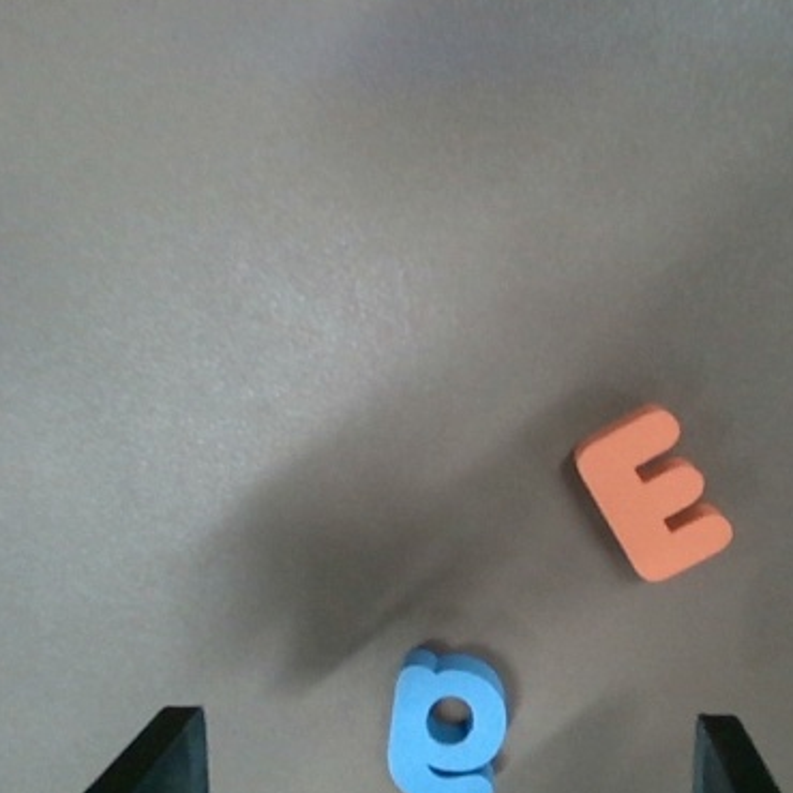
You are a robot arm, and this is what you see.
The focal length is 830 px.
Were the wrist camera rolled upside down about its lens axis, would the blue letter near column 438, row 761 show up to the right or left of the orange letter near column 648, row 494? Right.
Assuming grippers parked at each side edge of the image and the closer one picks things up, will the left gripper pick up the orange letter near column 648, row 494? No.
